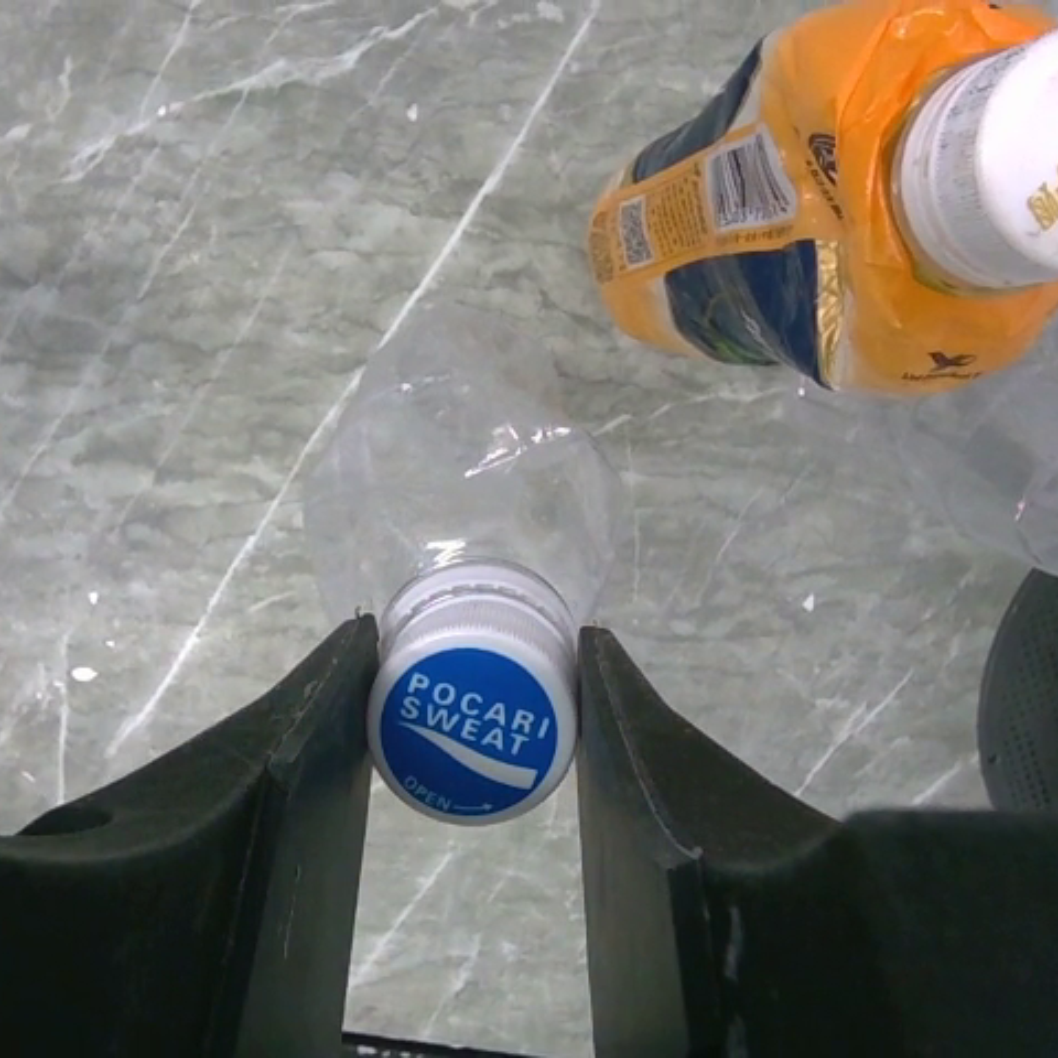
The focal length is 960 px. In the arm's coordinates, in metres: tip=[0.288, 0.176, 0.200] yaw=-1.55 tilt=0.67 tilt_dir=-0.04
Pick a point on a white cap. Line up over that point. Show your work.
White cap: pixel (1056, 137)
Going straight down, the gripper lands at: (476, 644)
Offset right in the picture ≈ 0.070 m
Offset up in the picture ≈ 0.071 m
Picture right, in the arm's axes = (cos(yaw), sin(yaw)) = (cos(-1.55), sin(-1.55)) = (0.021, -1.000)
Picture up, in the arm's axes = (-sin(yaw), cos(yaw)) = (1.000, 0.021)
Move = offset right × picture right + offset up × picture up = 0.070 × (0.021, -1.000) + 0.071 × (1.000, 0.021) = (0.072, -0.069) m
Goal = tip + move = (0.288, 0.176) + (0.072, -0.069) = (0.360, 0.107) m
Distance to move = √(0.072² + (-0.069)²) = 0.100 m
Lined up before the move (within 0.02 m)? 0.100 ≥ 0.02, so no
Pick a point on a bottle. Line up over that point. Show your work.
Bottle: pixel (466, 494)
Going straight down, the gripper lands at: (476, 644)
Offset right in the picture ≈ -0.002 m
Offset up in the picture ≈ 0.018 m
Picture right, in the arm's axes = (cos(yaw), sin(yaw)) = (cos(-1.55), sin(-1.55)) = (0.021, -1.000)
Picture up, in the arm's axes = (-sin(yaw), cos(yaw)) = (1.000, 0.021)
Move = offset right × picture right + offset up × picture up = -0.002 × (0.021, -1.000) + 0.018 × (1.000, 0.021) = (0.018, 0.002) m
Goal = tip + move = (0.288, 0.176) + (0.018, 0.002) = (0.306, 0.178) m
Distance to move = √(0.018² + 0.002²) = 0.018 m
Lined up before the move (within 0.02 m)? 0.018 < 0.02, so yes
